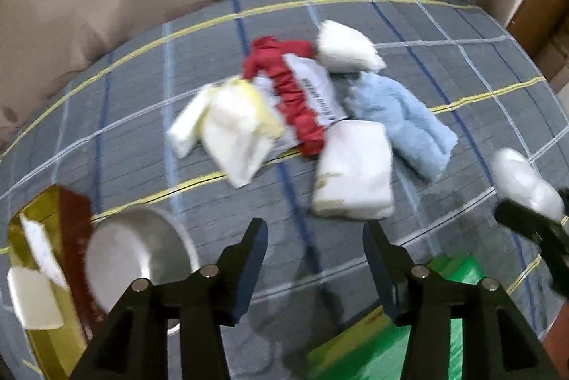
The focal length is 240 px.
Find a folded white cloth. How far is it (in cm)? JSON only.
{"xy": [354, 170], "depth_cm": 18.5}
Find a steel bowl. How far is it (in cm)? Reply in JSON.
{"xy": [135, 262], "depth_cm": 13.2}
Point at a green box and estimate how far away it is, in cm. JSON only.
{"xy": [382, 353], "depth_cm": 10.2}
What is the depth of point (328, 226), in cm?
19.3
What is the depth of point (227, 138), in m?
0.185
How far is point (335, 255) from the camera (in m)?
0.183
